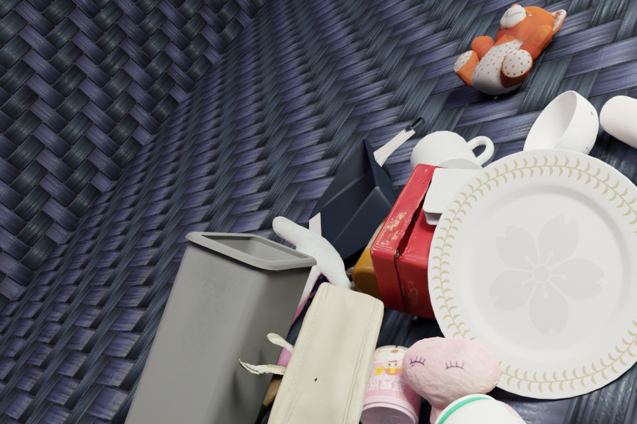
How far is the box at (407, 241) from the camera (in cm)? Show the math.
Endpoints: (418, 164), (416, 316)
True size ~ 18.5 cm
Size in pixels = sqrt((418 - 416)**2 + (316 - 164)**2) = 152 px
Focal length ~ 640 px
Distance = focal length * true size / size in pixels = 640 * 18.5 / 152 = 77.9 cm
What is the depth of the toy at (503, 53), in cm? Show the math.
Endpoints: (563, 9), (486, 94)
True size ~ 18.8 cm
Size in pixels = sqrt((563 - 486)**2 + (94 - 9)**2) = 115 px
Distance = focal length * true size / size in pixels = 640 * 18.8 / 115 = 104.6 cm
